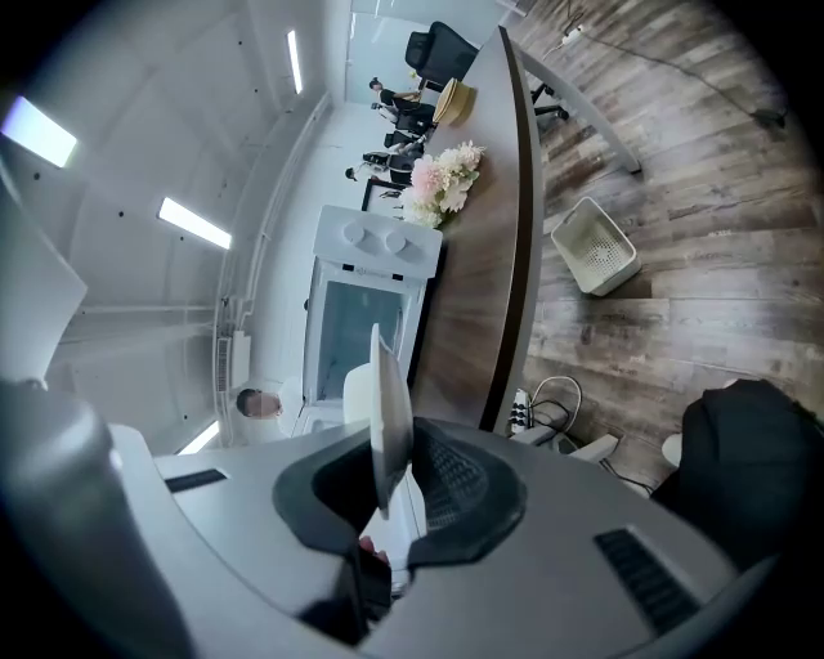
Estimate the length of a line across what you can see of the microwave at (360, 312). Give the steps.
Real size ≈ 24.3 cm
Opposite edges: (307, 303), (419, 324)
Apparent size = sqrt((419 - 307)^2 + (324 - 303)^2) = 114 px
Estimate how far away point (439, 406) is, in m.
0.315
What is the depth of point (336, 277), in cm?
37.5
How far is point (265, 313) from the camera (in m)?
3.174
